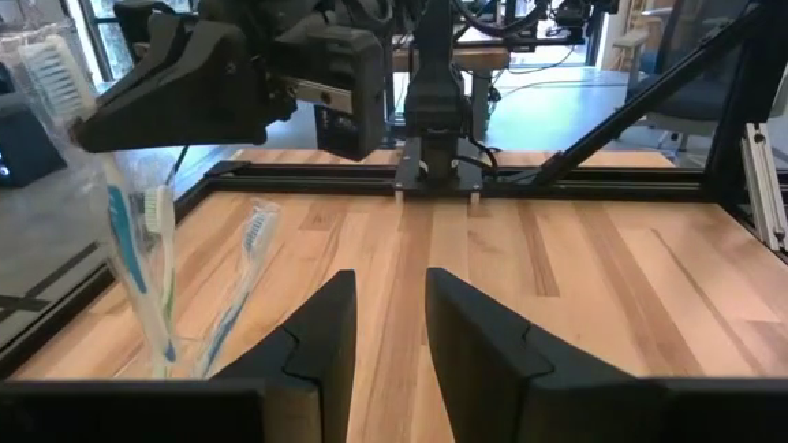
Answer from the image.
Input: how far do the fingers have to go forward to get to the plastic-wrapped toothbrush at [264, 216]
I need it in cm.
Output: 17
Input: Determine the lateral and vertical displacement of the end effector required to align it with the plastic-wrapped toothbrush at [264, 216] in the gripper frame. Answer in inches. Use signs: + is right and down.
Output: (-3, 2)
